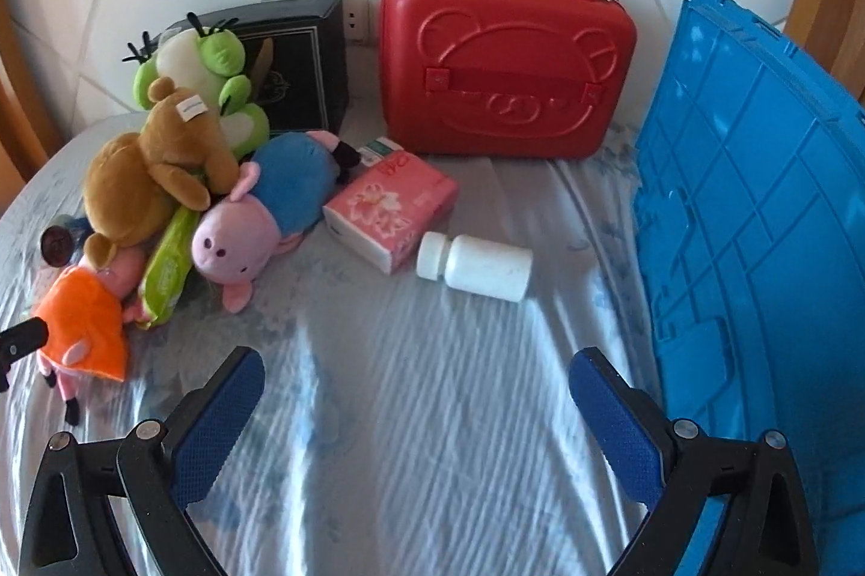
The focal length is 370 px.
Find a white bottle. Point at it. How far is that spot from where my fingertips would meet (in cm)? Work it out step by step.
Where the fingertips would meet: pixel (420, 344), depth ≈ 12.9 cm
White bottle: pixel (476, 266), depth ≈ 31.8 cm
Ahead = object depth − fingertip depth = 31.8 − 12.9 = 18.9 cm
Right of the fingertips ≈ 5.0 cm
Down from the fingertips ≈ -1.5 cm
Total distance = √(ahead² + right² + down²) = √(18.9² + 5.0² + (-1.5)²) = 19.6 cm
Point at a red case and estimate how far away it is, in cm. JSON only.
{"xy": [499, 62], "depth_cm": 34.4}
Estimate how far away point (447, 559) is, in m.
0.201
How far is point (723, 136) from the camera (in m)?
0.178
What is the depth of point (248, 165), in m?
0.298
